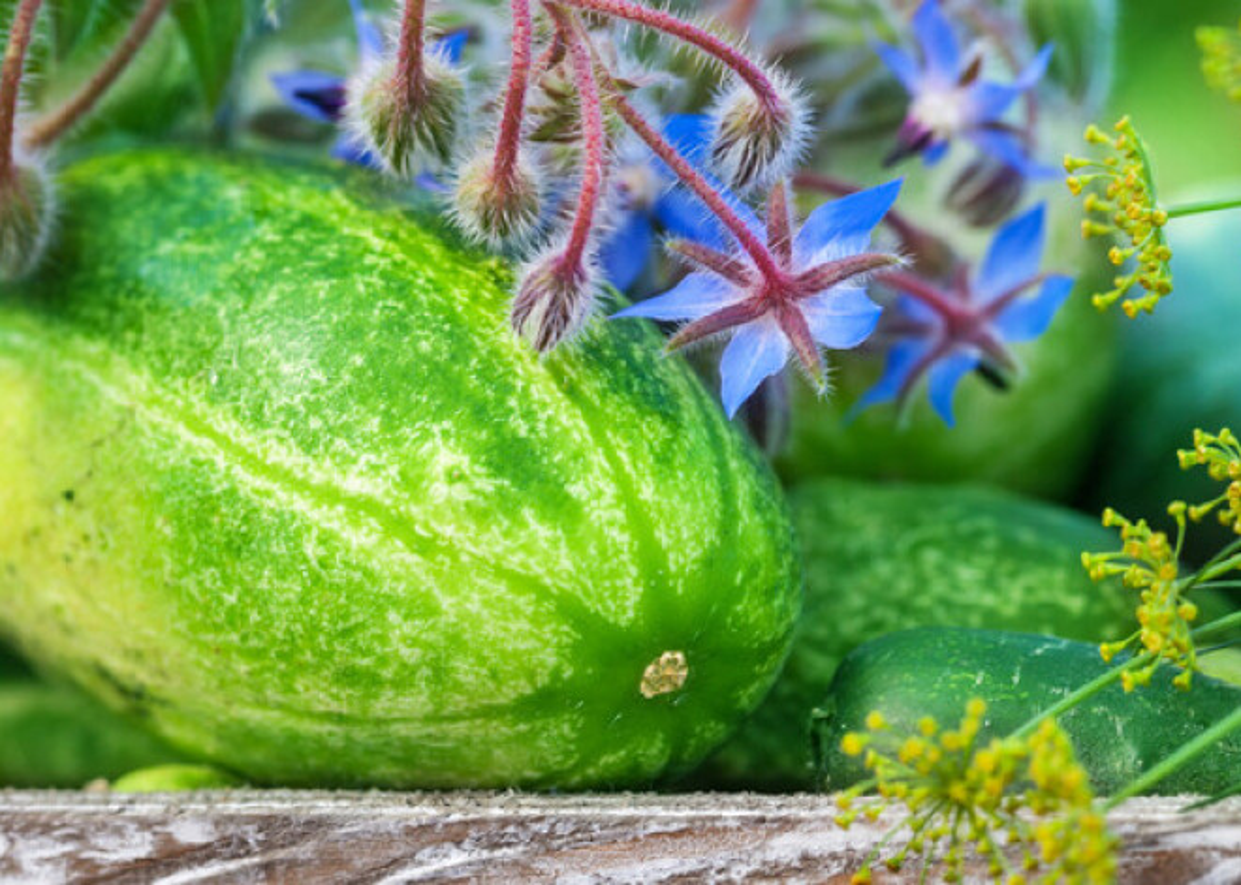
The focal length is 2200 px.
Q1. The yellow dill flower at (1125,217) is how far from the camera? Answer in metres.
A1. The camera is separated from the yellow dill flower at (1125,217) by 0.21 metres.

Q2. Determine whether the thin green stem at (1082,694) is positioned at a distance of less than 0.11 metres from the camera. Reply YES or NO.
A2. NO

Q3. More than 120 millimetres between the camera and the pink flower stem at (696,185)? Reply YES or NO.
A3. YES

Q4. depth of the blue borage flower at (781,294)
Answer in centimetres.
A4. The blue borage flower at (781,294) sits 22 centimetres from the camera.

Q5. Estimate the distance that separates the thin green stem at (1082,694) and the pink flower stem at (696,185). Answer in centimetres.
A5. As the crow flies, the thin green stem at (1082,694) to the pink flower stem at (696,185) is 6 centimetres.

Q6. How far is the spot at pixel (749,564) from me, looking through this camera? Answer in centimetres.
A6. In camera coordinates, the spot at pixel (749,564) has a depth of 22 centimetres.

